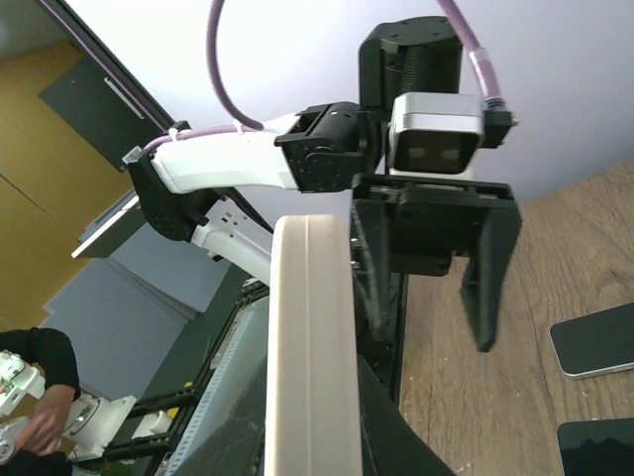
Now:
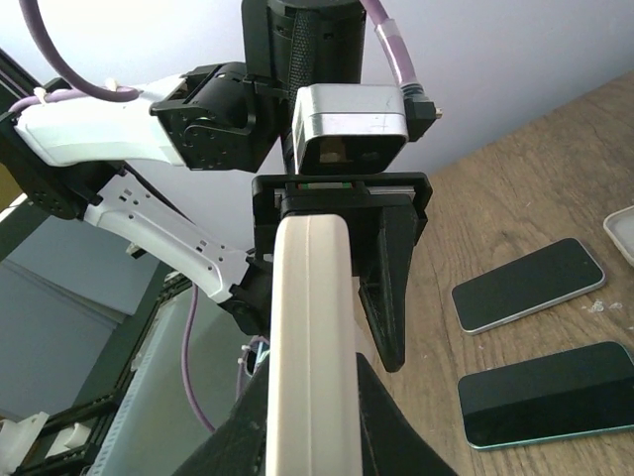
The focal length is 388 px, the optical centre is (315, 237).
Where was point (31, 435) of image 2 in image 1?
[121, 415]
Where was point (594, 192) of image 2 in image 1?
out of view
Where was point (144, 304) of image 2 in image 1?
[215, 304]
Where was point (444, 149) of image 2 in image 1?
[541, 176]
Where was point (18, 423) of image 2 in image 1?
[111, 403]
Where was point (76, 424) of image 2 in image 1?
[160, 412]
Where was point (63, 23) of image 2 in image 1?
[185, 51]
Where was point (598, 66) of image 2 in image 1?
out of view
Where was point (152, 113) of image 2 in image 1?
[276, 144]
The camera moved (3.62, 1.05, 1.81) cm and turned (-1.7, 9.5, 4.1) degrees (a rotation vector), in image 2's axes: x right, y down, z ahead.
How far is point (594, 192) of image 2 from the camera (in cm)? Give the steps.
In image 1: out of view, so can't triangulate
Depth ~ 44.8 cm
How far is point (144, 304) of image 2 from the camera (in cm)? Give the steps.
In image 1: (215, 304)
Lens distortion: small
Corrected for the turn = (215, 304) rotated by (1.7, -9.5, -4.1) degrees = (148, 305)
Shift in x = 148 - 144 = 4 px, too small to triangulate
Depth ~ 331.9 cm
